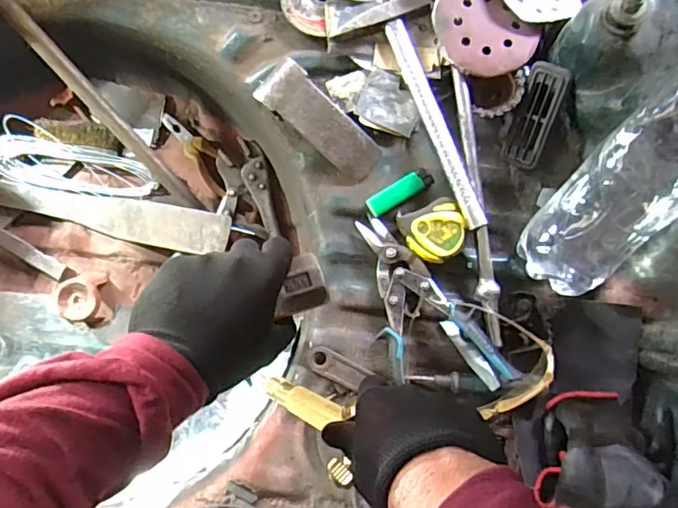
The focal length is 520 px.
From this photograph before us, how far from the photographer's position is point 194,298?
0.363 m

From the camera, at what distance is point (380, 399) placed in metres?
0.352

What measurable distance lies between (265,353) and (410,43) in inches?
15.87

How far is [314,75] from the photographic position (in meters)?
0.624

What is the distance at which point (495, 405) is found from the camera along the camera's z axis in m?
0.561

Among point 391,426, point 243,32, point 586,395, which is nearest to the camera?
point 391,426

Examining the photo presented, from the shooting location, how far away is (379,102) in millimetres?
610

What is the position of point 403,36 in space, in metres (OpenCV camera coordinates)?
(0.075, -0.254, 0.609)

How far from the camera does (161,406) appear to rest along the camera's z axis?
0.981 ft

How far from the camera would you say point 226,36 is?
0.631 metres

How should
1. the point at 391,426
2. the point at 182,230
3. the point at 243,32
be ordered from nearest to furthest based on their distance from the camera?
1. the point at 391,426
2. the point at 243,32
3. the point at 182,230

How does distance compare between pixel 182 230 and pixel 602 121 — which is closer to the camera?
pixel 602 121

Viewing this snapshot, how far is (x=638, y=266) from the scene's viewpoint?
0.580m

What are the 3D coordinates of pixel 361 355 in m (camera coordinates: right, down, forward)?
(0.026, 0.117, 0.599)

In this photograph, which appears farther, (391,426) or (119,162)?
(119,162)

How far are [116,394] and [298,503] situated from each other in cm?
36.3

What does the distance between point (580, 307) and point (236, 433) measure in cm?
46.0

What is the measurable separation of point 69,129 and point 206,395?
0.545 meters

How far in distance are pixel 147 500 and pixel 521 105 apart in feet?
2.197

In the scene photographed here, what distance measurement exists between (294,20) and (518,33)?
0.260 m

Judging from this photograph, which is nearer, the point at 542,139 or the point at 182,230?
the point at 542,139

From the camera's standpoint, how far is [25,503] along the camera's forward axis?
0.238m

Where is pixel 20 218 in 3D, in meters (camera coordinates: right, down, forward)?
(-0.455, -0.051, 0.743)
